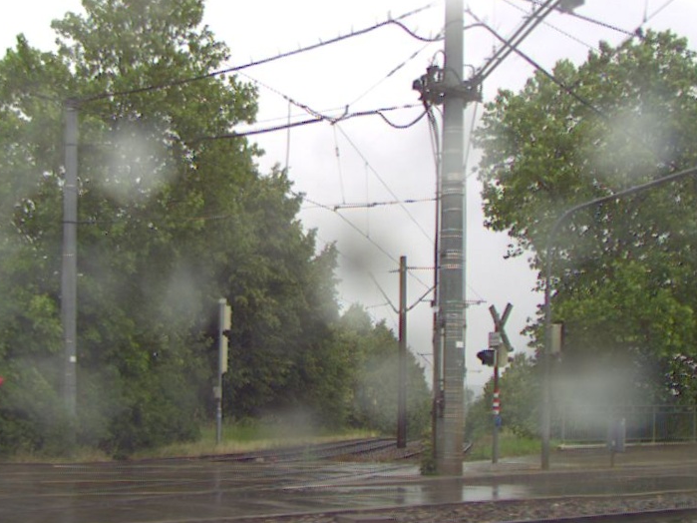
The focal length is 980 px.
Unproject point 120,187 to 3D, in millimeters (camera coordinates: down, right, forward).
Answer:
(-2058, -6394, 27300)

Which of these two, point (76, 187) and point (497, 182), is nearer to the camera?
point (76, 187)

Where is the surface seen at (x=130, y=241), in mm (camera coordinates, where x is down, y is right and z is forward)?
(-619, -6185, 27522)

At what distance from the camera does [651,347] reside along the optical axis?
32831 mm

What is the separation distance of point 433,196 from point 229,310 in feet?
59.4

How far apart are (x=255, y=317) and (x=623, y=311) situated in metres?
13.3

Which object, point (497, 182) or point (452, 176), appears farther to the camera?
point (497, 182)

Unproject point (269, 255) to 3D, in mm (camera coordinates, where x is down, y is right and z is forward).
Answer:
(-275, -3245, 40383)

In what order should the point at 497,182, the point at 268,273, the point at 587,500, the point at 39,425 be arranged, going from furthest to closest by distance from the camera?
the point at 268,273 → the point at 497,182 → the point at 39,425 → the point at 587,500

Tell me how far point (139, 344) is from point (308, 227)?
1902 cm

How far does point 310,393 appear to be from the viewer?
48961mm

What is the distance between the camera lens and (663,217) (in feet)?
125

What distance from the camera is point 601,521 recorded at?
12.4m

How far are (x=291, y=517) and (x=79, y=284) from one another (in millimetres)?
15061

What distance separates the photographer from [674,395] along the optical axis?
3708cm

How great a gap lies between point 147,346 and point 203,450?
14.7 feet

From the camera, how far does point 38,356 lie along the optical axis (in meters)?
23.1

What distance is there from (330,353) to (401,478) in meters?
33.2

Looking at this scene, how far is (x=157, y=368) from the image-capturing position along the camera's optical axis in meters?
28.6

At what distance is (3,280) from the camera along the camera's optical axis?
75.4 feet

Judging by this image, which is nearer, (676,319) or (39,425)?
(39,425)

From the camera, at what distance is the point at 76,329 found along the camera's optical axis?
24.0 m

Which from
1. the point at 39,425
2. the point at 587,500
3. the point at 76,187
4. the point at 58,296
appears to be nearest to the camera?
the point at 587,500
